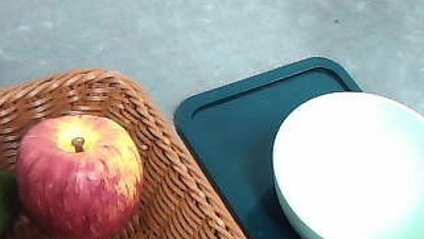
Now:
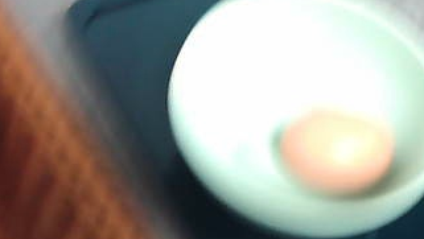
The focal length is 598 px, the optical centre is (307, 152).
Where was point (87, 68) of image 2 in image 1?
[195, 148]
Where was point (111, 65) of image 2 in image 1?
[212, 146]
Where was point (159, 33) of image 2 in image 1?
[244, 124]
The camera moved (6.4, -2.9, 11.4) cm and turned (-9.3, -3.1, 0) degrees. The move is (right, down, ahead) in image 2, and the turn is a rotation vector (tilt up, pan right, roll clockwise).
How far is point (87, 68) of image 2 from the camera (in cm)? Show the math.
Match in image 1: (195, 148)
Lens distortion: small
Without the rotation = (195, 148) rotated by (9.3, 3.1, 0) degrees = (227, 50)
Disparity in x = 227 - 87 = 140 px
Pixels from centre = 227 - 307 = -80 px
Depth = (focal length * move right - pixels from centre * move ahead) / disparity = (598 * 6.4 - (-80) * 11.4) / 140 = (3827.2 - (-912)) / 140 = 4739.2 / 140 = 33.9 cm
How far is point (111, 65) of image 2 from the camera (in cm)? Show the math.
Match in image 1: (212, 146)
Lens distortion: small
Without the rotation = (212, 146) rotated by (9.3, 3.1, 0) degrees = (244, 48)
Disparity in x = 244 - 111 = 133 px
Pixels from centre = 244 - 307 = -63 px
Depth = (focal length * move right - pixels from centre * move ahead) / disparity = (598 * 6.4 - (-63) * 11.4) / 133 = (3827.2 - (-718.2)) / 133 = 4545.4 / 133 = 34.2 cm
